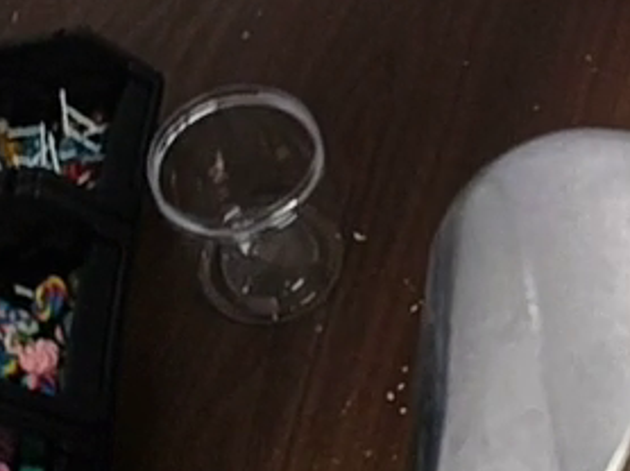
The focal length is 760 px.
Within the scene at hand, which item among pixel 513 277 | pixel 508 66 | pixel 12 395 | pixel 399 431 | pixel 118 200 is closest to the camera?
pixel 513 277

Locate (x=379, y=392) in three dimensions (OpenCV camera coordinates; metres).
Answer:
(0.032, 0.080, 0.383)

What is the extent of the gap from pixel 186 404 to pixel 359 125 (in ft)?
0.670

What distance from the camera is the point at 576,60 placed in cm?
48.8

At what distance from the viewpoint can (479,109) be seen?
0.474 m

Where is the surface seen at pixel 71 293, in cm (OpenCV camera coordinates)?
(-14.3, 3.5, 43.4)

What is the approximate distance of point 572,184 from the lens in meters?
0.106

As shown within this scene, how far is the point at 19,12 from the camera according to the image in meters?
0.603

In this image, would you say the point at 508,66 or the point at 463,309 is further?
the point at 508,66

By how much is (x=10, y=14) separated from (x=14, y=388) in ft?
1.288

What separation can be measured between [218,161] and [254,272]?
0.230 ft

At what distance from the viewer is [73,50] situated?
460 mm

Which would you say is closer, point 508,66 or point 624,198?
point 624,198

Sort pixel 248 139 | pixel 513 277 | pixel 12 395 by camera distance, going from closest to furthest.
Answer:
1. pixel 513 277
2. pixel 12 395
3. pixel 248 139

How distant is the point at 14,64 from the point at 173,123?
168 mm

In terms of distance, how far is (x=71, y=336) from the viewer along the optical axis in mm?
375

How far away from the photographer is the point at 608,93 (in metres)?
0.468

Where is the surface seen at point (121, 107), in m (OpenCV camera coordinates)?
(-0.121, -0.078, 0.460)

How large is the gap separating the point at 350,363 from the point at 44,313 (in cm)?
17.8

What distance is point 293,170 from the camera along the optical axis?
1.355 feet

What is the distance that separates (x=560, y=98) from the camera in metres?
0.471

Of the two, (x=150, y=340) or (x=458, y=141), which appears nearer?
(x=150, y=340)

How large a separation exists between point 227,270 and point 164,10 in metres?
0.249
